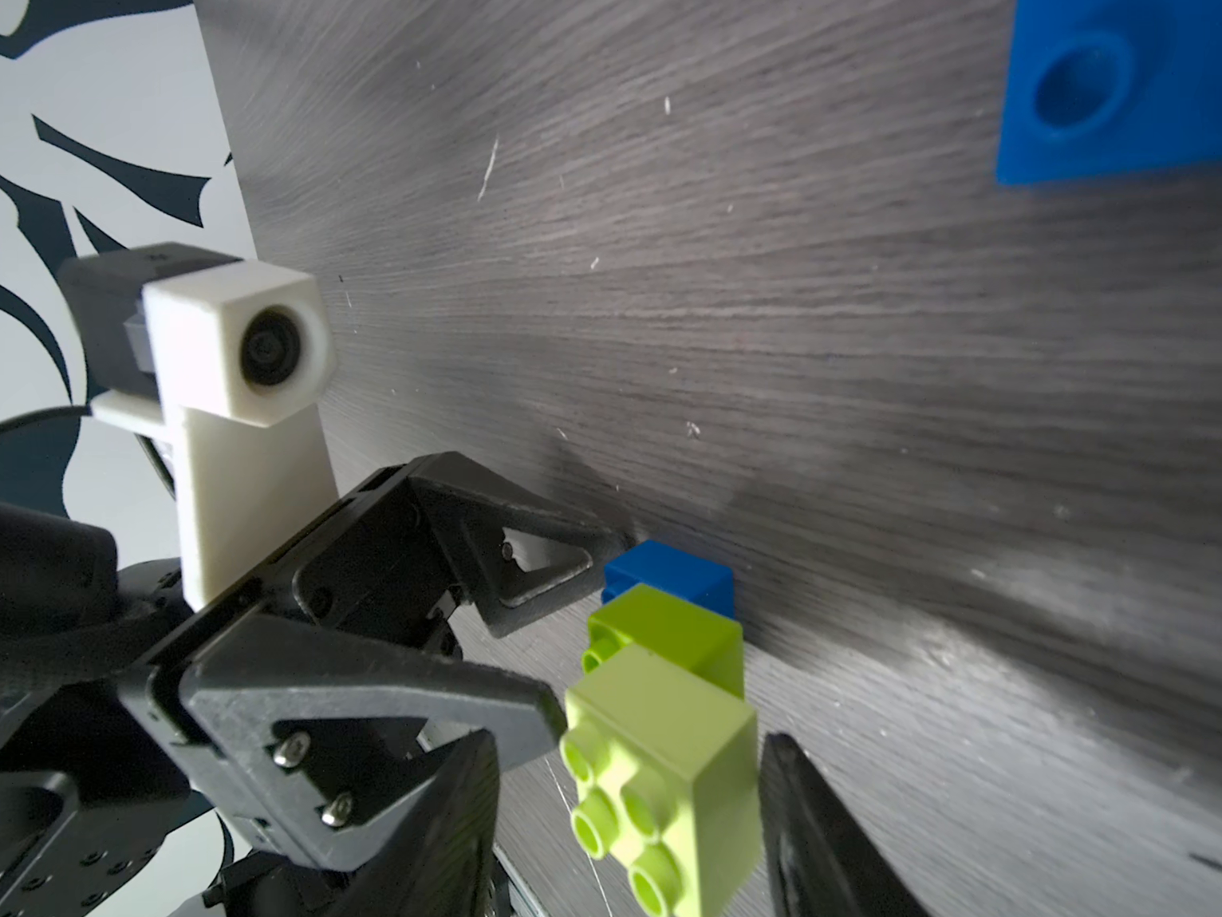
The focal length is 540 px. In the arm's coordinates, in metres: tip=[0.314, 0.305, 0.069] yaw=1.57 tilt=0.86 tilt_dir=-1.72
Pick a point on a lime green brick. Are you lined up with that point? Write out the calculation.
Lime green brick: at (648, 619)
Going straight down, the gripper lands at: (646, 758)
Gap right in the picture: about -0.024 m
Gap up in the picture: about 0.004 m
Picture right, in the arm's axes = (cos(yaw), sin(yaw)) = (cos(1.57), sin(1.57)) = (0.001, 1.000)
Picture up, in the arm's axes = (-sin(yaw), cos(yaw)) = (-1.000, 0.001)
Move = gap right * picture right + gap up * picture up = -0.024 * (0.001, 1.000) + 0.004 * (-1.000, 0.001) = (-0.004, -0.024) m
Goal = tip + move = (0.314, 0.305) + (-0.004, -0.024) = (0.310, 0.281) m
Length of the move = sqrt((-0.004)^2 + (-0.024)^2) = 0.024 m
Lined up (within 0.02 m)? 0.024 >= 0.02, so no
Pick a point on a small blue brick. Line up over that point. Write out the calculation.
Small blue brick: at (654, 563)
Going straight down, the gripper lands at: (646, 758)
Gap right in the picture: about -0.043 m
Gap up in the picture: about 0.002 m
Picture right, in the arm's axes = (cos(yaw), sin(yaw)) = (cos(1.57), sin(1.57)) = (0.001, 1.000)
Picture up, in the arm's axes = (-sin(yaw), cos(yaw)) = (-1.000, 0.001)
Move = gap right * picture right + gap up * picture up = -0.043 * (0.001, 1.000) + 0.002 * (-1.000, 0.001) = (-0.002, -0.043) m
Goal = tip + move = (0.314, 0.305) + (-0.002, -0.043) = (0.312, 0.262) m
Length of the move = sqrt((-0.002)^2 + (-0.043)^2) = 0.043 m
Lined up to begin with (within 0.02 m)? 0.043 >= 0.02, so no
